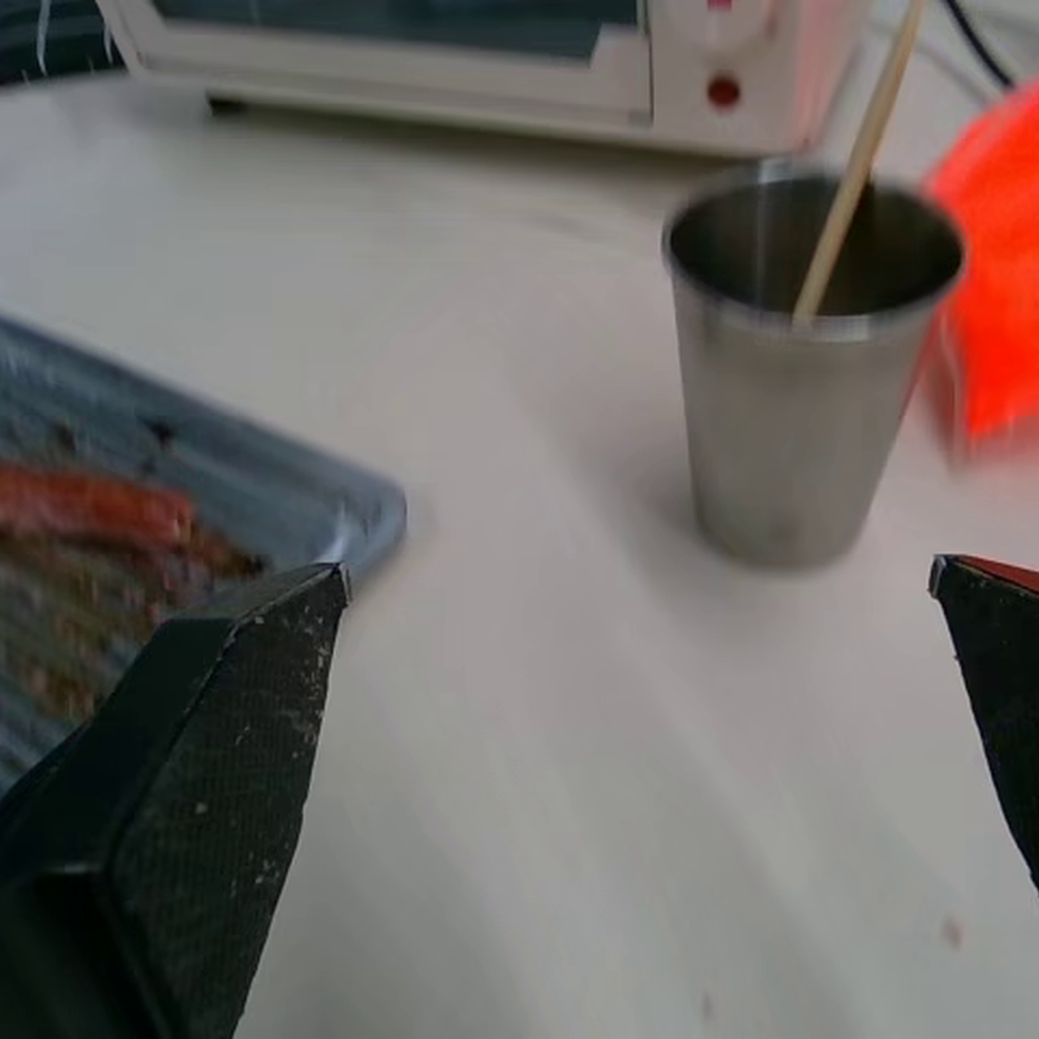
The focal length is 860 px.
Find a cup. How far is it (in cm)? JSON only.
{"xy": [795, 405], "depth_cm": 20.1}
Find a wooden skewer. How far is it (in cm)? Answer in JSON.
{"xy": [804, 297], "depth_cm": 21.0}
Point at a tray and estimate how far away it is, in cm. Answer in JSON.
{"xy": [35, 626], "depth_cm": 25.5}
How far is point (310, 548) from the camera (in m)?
0.262
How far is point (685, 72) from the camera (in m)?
0.325
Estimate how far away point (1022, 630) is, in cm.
8.6
